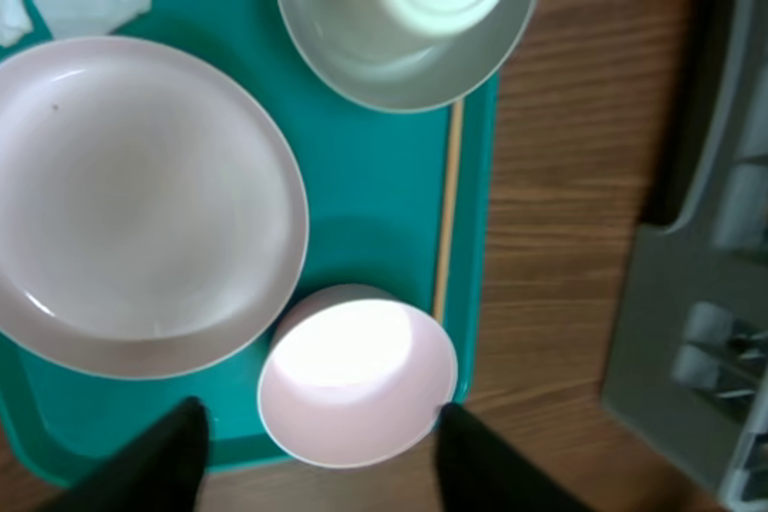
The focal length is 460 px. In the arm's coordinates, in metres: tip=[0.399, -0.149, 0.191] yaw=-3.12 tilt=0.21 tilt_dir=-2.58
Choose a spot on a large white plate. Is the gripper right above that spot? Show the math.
Large white plate: at (118, 199)
Where the gripper would land: (265, 208)
Error right in the image ≈ -0.078 m
Error up in the image ≈ 0.008 m
Image right, in the arm's axes = (cos(yaw), sin(yaw)) = (cos(-3.12), sin(-3.12)) = (-1.000, -0.022)
Image up, in the arm's axes = (-sin(yaw), cos(yaw)) = (0.022, -1.000)
Move = error right × image right + error up × image up = -0.078 × (-1.000, -0.022) + 0.008 × (0.022, -1.000) = (0.078, -0.006) m
Target = tip + move = (0.399, -0.149) + (0.078, -0.006) = (0.477, -0.155) m
Length of the move = √(0.078² + (-0.006)²) = 0.078 m
Lined up (within 0.02 m)? 0.078 ≥ 0.02, so no
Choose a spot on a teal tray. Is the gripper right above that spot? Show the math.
Teal tray: at (74, 413)
Where the gripper would land: (265, 208)
Error right in the image ≈ -0.129 m
Error up in the image ≈ -0.136 m
Image right, in the arm's axes = (cos(yaw), sin(yaw)) = (cos(-3.12), sin(-3.12)) = (-1.000, -0.022)
Image up, in the arm's axes = (-sin(yaw), cos(yaw)) = (0.022, -1.000)
Move = error right × image right + error up × image up = -0.129 × (-1.000, -0.022) + (-0.136) × (0.022, -1.000) = (0.126, 0.139) m
Target = tip + move = (0.399, -0.149) + (0.126, 0.139) = (0.525, -0.010) m
Length of the move = √(0.126² + 0.139²) = 0.188 m
Lined up (within 0.02 m)? 0.188 ≥ 0.02, so no
